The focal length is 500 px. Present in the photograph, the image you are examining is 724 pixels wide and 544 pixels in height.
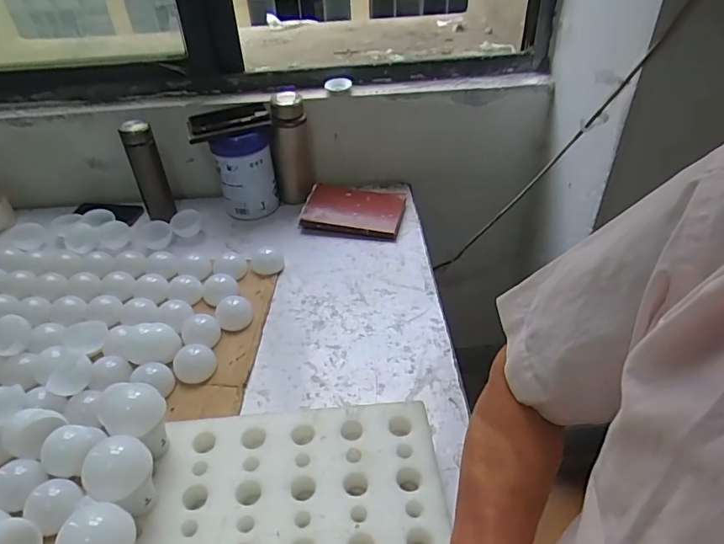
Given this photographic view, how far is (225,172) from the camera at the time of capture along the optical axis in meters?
1.06

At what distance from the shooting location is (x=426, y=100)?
1133mm

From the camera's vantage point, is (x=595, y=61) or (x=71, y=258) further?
(x=595, y=61)

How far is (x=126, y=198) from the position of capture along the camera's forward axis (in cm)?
119.8

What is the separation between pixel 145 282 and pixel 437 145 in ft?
2.33

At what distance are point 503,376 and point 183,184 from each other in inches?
37.68

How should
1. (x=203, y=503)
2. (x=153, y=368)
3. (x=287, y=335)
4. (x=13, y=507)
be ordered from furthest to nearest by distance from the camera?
(x=287, y=335), (x=153, y=368), (x=13, y=507), (x=203, y=503)

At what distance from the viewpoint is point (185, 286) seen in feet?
3.03

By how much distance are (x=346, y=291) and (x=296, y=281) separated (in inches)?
3.86

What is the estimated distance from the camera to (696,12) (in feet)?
2.52

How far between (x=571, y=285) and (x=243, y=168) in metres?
0.81

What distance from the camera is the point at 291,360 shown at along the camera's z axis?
81.9cm

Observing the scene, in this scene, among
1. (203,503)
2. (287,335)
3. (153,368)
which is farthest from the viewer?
(287,335)

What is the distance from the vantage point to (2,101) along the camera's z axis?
108.6cm

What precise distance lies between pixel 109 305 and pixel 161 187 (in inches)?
11.66

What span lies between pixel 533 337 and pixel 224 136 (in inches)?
31.41

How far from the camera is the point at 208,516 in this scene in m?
0.55

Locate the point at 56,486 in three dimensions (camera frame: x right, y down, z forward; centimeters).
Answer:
(-39.1, 27.4, 63.1)

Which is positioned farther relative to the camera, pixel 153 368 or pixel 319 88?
pixel 319 88

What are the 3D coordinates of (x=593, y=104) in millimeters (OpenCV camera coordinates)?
(402, -291, 890)

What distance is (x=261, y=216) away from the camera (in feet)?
3.73

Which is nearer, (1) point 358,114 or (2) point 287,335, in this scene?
(2) point 287,335

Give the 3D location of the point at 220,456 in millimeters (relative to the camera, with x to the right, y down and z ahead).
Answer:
(-172, 224, 607)
